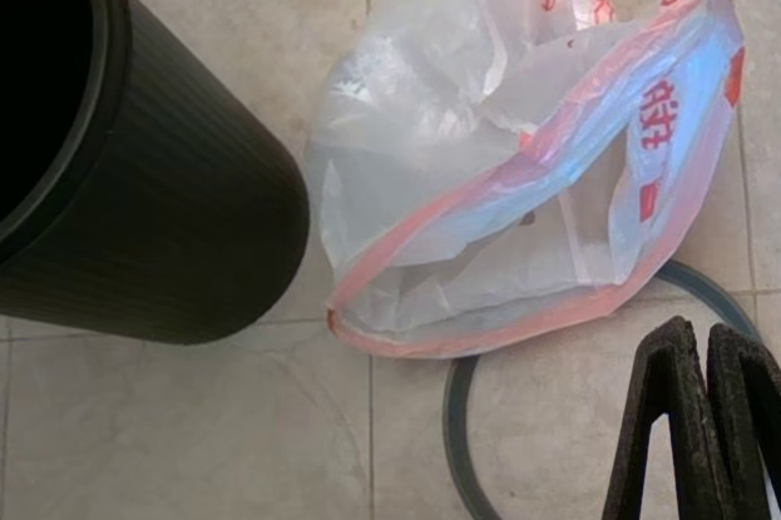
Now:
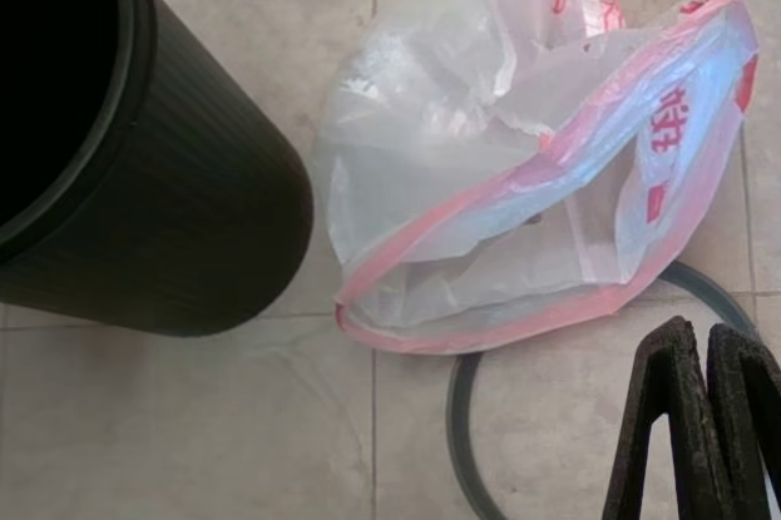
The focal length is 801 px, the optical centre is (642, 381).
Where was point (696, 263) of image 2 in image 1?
[694, 262]
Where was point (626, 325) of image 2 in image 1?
[624, 326]
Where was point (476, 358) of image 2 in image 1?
[473, 362]
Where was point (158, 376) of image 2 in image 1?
[158, 383]
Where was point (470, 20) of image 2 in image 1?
[460, 20]
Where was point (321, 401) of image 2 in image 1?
[319, 406]
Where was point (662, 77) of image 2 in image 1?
[643, 71]
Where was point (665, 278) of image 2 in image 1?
[662, 278]
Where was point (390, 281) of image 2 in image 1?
[383, 285]
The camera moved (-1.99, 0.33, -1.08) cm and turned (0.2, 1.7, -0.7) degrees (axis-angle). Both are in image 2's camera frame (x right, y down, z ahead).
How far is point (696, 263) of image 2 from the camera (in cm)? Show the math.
Same point in image 1: (694, 262)
Lens distortion: small
Without the rotation = (694, 262) rotated by (-0.2, -1.7, 0.7) degrees = (672, 266)
Disparity in x = 672 - 696 = -24 px
Pixels from centre = 672 - 642 = 30 px
Depth = (focal length * move right - pixels from centre * move ahead) / disparity = (801 * (-1.99) - 30 * (-1.08)) / (-24) = (-1593.99 - (-32.4)) / (-24) = -1561.59 / (-24) = 65.1 cm
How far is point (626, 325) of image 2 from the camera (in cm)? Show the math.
Same point in image 1: (624, 326)
Lens distortion: small
Without the rotation = (624, 326) rotated by (-0.2, -1.7, 0.7) degrees = (601, 328)
Disparity in x = 601 - 626 = -25 px
Pixels from centre = 601 - 642 = -41 px
Depth = (focal length * move right - pixels from centre * move ahead) / disparity = (801 * (-1.99) - (-41) * (-1.08)) / (-25) = (-1593.99 - 44.28) / (-25) = -1638.27 / (-25) = 65.5 cm
